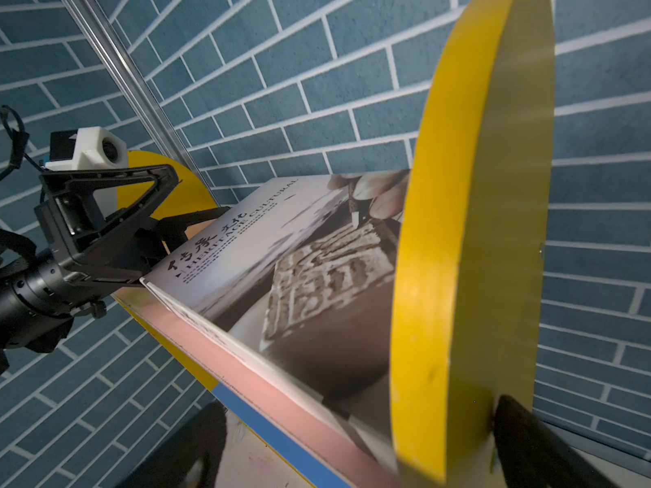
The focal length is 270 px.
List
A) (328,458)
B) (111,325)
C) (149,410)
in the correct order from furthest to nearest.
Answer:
(149,410)
(111,325)
(328,458)

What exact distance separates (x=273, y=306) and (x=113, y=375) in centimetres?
60.3

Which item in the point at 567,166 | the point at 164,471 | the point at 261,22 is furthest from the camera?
the point at 261,22

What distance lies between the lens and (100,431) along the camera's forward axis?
56.4cm

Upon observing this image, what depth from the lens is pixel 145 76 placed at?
55.0cm

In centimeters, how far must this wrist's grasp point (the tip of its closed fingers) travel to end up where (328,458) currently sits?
4.7

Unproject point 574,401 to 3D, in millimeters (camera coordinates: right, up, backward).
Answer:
(369, -219, -360)

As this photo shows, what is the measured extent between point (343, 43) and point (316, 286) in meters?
0.259

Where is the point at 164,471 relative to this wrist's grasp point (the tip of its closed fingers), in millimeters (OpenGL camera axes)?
(-48, 4, 24)

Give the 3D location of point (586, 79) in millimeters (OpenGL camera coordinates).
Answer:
(198, 117, -193)

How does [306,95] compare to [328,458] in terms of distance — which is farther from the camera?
[306,95]

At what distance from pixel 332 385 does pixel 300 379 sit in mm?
15

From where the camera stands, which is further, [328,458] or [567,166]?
[567,166]

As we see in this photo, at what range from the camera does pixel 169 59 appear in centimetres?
48.1

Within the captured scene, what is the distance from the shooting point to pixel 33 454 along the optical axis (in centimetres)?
50.2

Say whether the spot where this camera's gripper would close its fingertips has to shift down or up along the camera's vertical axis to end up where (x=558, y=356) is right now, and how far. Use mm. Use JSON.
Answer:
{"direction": "down", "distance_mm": 89}

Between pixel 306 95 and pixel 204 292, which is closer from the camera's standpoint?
pixel 204 292

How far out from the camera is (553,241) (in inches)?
10.42

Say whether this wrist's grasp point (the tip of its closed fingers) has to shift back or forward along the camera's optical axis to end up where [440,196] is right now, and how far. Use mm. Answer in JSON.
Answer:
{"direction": "back", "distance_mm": 40}

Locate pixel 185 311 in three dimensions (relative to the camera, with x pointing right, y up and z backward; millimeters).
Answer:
(-94, -44, -198)

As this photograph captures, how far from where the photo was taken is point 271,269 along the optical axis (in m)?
0.187

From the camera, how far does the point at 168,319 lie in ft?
0.837

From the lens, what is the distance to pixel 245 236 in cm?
24.8

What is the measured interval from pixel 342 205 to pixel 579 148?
0.207 metres

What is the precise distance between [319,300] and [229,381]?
8.8cm

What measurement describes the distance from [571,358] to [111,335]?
30.37 inches

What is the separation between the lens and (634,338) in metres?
0.264
